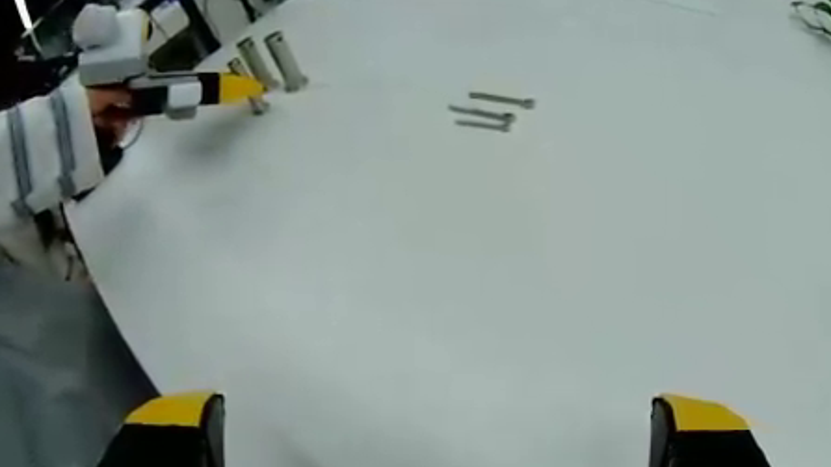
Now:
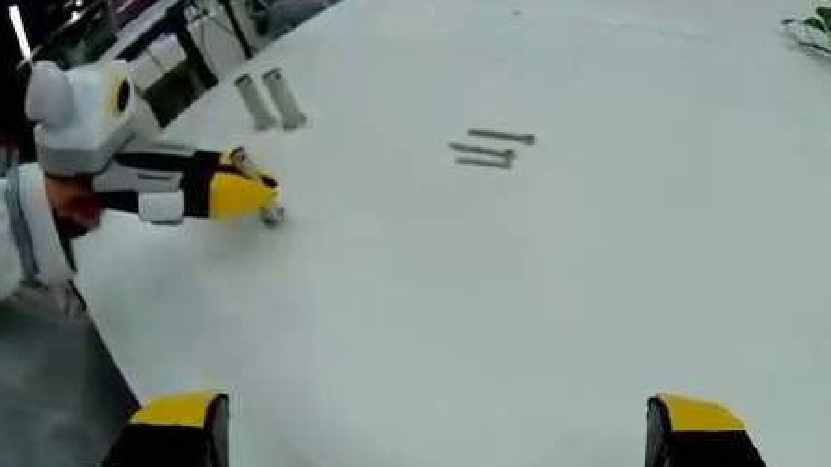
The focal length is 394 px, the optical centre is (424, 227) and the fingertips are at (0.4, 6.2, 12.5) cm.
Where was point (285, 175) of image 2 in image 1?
[286, 135]
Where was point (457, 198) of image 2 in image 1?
[455, 162]
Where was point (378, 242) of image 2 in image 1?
[375, 203]
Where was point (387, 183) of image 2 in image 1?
[387, 144]
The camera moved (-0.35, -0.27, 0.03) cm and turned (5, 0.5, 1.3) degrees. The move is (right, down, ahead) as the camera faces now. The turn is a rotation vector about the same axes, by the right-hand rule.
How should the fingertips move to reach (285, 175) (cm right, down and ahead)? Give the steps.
In image 1: (286, 135)
Lens distortion: small
Corrected for the turn = (286, 135) rotated by (-5, -0.5, -1.3) degrees = (283, 174)
Disparity in x = 283 - 285 = -2 px, too small to triangulate
Depth by eye ≈ 32.7 cm
Right of the camera ≈ -12.2 cm
Down from the camera ≈ -4.5 cm
Offset = (right, down, depth) - fingertips = (-12.2, -4.5, 32.7) - (0.4, 6.2, 12.5) = (-12.6, -10.7, 20.2) cm
If I closed now, would that point be between the fingertips? no
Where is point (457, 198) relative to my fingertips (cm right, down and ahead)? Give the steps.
In image 1: (455, 162)
Lens distortion: small
Corrected for the turn = (455, 162) rotated by (-5, -0.5, -1.3) degrees = (450, 196)
Disparity in x = 450 - 457 = -7 px, too small to triangulate
Depth by eye ≈ 25.5 cm
Right of the camera = (x - centre x) × depth / focal length = (457 - 424) × 25.5 / 394 = 2.1 cm
Down from the camera = (y - centre y) × depth / focal length = (198 - 227) × 25.5 / 394 = -1.9 cm
Offset = (right, down, depth) - fingertips = (2.1, -1.9, 25.5) - (0.4, 6.2, 12.5) = (1.7, -8.1, 13.0) cm
If I closed now, would that point be between the fingertips? no
